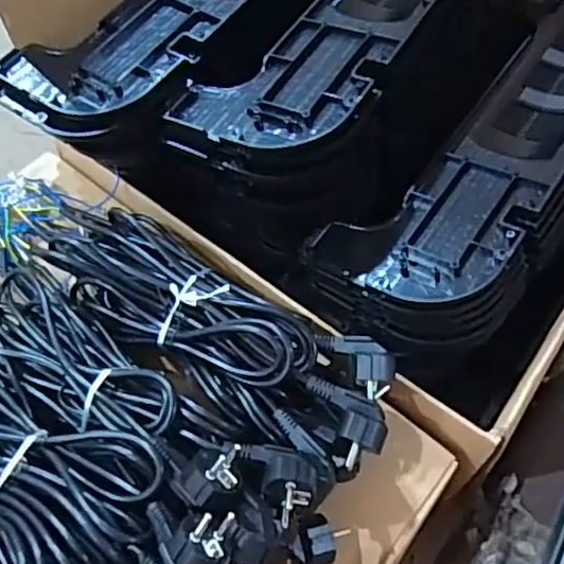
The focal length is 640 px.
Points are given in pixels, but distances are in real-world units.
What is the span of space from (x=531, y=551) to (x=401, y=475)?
0.136 m

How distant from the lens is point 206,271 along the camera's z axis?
57.4 centimetres

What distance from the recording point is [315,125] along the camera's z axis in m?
0.545

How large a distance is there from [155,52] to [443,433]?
17.07 inches

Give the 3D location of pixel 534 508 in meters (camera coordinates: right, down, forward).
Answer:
(0.223, 0.200, 0.583)

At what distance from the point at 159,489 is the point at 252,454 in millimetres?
69

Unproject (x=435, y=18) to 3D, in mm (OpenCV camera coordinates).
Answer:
(151, -260, 624)

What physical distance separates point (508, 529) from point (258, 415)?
255mm

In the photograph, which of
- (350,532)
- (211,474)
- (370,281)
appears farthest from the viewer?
(370,281)

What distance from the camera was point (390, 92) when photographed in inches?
23.58

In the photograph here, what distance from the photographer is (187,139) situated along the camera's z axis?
579 millimetres

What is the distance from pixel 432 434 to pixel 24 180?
1.570ft

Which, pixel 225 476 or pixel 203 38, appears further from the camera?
pixel 203 38

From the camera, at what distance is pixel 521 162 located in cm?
61.1

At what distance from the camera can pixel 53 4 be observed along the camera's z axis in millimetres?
635

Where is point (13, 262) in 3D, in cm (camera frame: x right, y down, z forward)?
(-26.9, -2.0, 63.4)

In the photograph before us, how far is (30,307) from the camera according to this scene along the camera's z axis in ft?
1.908

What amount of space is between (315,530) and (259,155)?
12.19 inches

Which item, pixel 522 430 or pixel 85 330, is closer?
pixel 85 330

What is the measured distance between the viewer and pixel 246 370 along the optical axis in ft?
1.712

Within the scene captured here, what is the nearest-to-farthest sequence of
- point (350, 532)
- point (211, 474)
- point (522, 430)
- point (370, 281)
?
point (211, 474) → point (350, 532) → point (370, 281) → point (522, 430)

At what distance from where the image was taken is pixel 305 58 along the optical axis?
60.1cm

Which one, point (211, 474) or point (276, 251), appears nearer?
point (211, 474)
